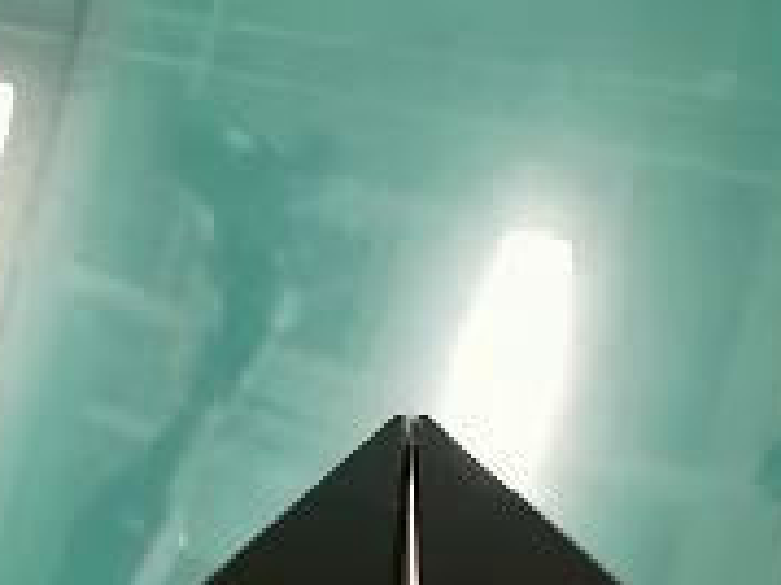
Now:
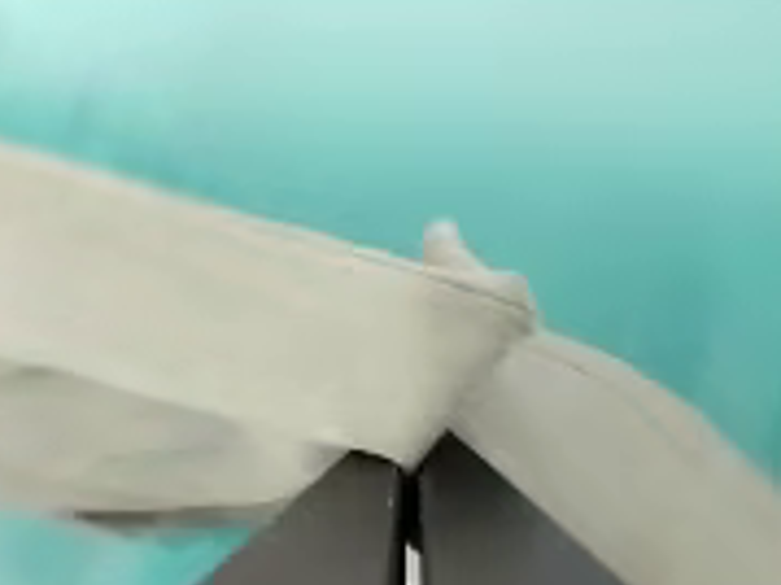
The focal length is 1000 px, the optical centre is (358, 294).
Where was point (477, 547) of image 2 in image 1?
on the gripper
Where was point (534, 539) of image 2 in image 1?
on the gripper
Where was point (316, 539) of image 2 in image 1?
on the gripper
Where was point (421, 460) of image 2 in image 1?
on the gripper
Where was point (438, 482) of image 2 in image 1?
on the gripper
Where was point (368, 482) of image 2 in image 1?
on the gripper
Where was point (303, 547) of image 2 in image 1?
on the gripper
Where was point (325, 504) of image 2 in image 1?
on the gripper
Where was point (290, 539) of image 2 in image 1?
on the gripper
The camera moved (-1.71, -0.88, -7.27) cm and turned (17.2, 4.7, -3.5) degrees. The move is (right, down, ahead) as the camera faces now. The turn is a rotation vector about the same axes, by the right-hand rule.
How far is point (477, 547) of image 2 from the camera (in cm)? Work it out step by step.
Match in image 1: it moves with the camera, so can't triangulate
Estimated depth ≈ 11.6 cm
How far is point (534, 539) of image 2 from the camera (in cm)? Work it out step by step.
Match in image 1: it moves with the camera, so can't triangulate
Estimated depth ≈ 11.9 cm
